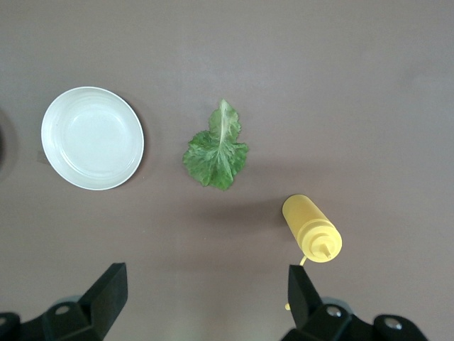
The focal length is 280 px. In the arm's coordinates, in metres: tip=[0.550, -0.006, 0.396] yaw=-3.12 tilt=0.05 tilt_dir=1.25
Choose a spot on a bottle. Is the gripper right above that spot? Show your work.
Bottle: at (319, 239)
Spot straight below the gripper: (224, 169)
Error right in the image ~ 0.141 m
Error up in the image ~ -0.082 m
Image right, in the arm's axes = (cos(yaw), sin(yaw)) = (cos(-3.12), sin(-3.12)) = (-1.000, -0.022)
Image up, in the arm's axes = (-sin(yaw), cos(yaw)) = (0.022, -1.000)
Move = error right * image right + error up * image up = 0.141 * (-1.000, -0.022) + (-0.082) * (0.022, -1.000) = (-0.143, 0.079) m
New position = tip + move = (0.550, -0.006) + (-0.143, 0.079) = (0.407, 0.073) m
Length of the move = sqrt((-0.143)**2 + 0.079**2) = 0.163 m
Lined up (within 0.02 m)? 0.163 >= 0.02, so no
